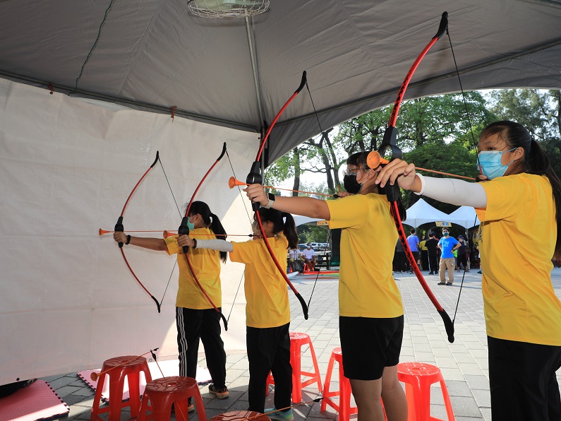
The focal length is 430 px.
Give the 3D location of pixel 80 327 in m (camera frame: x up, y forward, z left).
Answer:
(-0.89, 3.30, 1.53)

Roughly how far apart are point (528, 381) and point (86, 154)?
323 cm

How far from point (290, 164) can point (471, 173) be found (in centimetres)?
841

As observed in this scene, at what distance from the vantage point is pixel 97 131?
11.3 feet

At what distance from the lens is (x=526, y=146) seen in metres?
1.41

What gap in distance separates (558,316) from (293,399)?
2089 millimetres

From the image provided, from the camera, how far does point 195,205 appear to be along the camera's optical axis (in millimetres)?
3122

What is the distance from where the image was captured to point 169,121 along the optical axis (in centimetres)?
379

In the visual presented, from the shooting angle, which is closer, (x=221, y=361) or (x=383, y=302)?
(x=383, y=302)

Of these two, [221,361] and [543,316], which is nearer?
[543,316]

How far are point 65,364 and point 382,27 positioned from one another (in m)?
3.23

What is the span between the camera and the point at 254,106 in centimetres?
387

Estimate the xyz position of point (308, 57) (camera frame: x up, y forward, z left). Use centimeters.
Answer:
(108, 303, -19)

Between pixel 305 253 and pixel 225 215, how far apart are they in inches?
415

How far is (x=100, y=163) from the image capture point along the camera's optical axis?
3.44m

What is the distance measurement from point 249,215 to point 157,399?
2.27 m

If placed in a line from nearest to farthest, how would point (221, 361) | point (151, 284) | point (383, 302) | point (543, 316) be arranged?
point (543, 316)
point (383, 302)
point (221, 361)
point (151, 284)

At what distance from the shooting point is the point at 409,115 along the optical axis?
60.8ft

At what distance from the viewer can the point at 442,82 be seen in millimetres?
3007

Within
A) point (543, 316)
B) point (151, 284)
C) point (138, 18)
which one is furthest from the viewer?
point (151, 284)

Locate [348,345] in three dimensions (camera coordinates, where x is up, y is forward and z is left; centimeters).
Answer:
(-56, 178, -28)

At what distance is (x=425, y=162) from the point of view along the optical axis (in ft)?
62.3

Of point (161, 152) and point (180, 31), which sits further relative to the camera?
point (161, 152)
